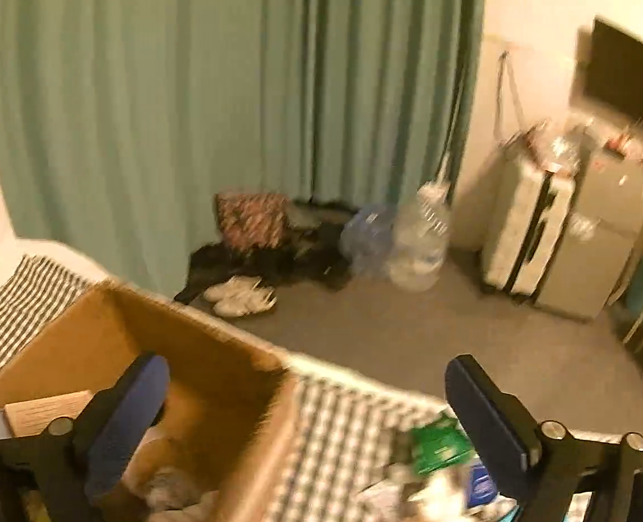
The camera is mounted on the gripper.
For the spot at pixel [588, 342] and the spot at pixel [395, 95], which is farther from the camera? Return JSON.
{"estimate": "spot at pixel [395, 95]"}
Say whether the spot at pixel [569, 283] is located less than 3.1 meters from the camera that shot this. Return JSON.
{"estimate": true}
Please compute the straight-line distance between the spot at pixel [449, 167] and the spot at pixel [312, 220]. Give it in m. Return JSON.
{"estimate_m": 0.80}
Could you estimate how far the spot at pixel [383, 342] is from the camera? Give it in m. Return JSON.
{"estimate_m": 1.24}
Tell me the distance from the camera to the spot at pixel [312, 220]. Give it in m. Return JSON.
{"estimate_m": 1.88}
I'd like the distance from the camera to the spot at pixel [449, 167]. Give it in m. Return JSON.
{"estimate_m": 1.68}
